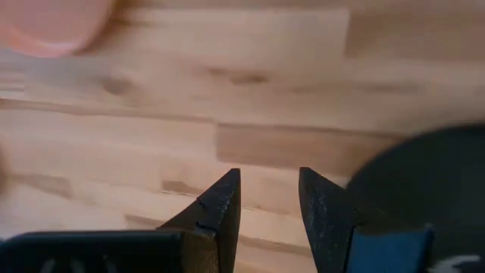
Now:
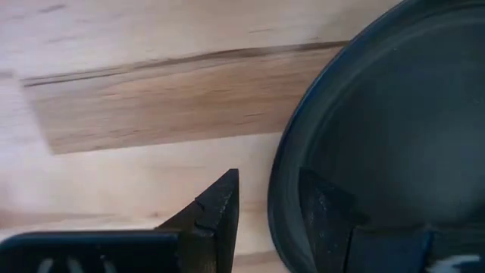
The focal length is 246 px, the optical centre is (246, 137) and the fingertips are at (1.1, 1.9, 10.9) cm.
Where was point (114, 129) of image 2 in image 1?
[248, 154]
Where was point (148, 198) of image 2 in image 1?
[258, 195]
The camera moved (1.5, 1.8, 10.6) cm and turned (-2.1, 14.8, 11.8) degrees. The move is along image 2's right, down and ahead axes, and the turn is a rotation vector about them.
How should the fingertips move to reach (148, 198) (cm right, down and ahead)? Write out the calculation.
In image 1: (258, 195)
Lens distortion: small
With the camera's turn undone = (258, 195) rotated by (2.1, -14.8, -11.8) degrees = (205, 189)
Shift in x = 205 − 148 = 57 px
Pixels from centre = 205 − 246 = -41 px
Depth = (focal length × move right − pixels from centre × move ahead) ÷ shift = (246 × 1.5 − (-41) × 10.6) ÷ 57 = (369 − (-434.6)) ÷ 57 = 803.6 ÷ 57 = 14.1 cm
Right of the camera = (x − centre x) × depth ÷ focal length = (148 − 246) × 14.1 ÷ 246 = -5.6 cm
Down from the camera = (y − centre y) × depth ÷ focal length = (198 − 137) × 14.1 ÷ 246 = 3.5 cm
Offset = (right, down, depth) − fingertips = (-5.6, 3.5, 14.1) − (1.1, 1.9, 10.9) = (-6.7, 1.6, 3.2) cm
Is that point where the fingertips would close? no
